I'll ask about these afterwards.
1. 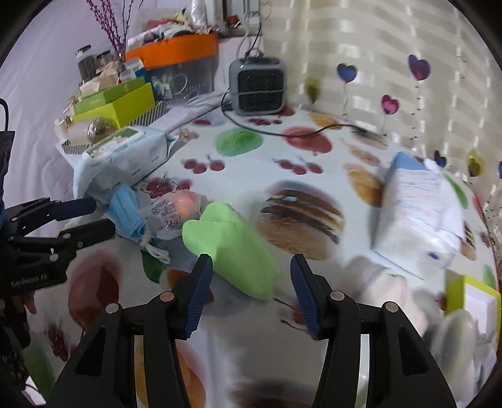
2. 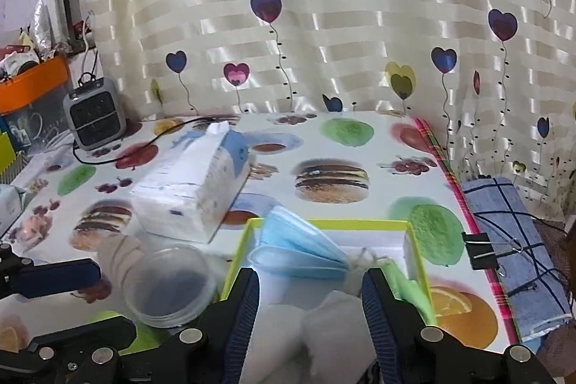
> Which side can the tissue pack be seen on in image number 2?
left
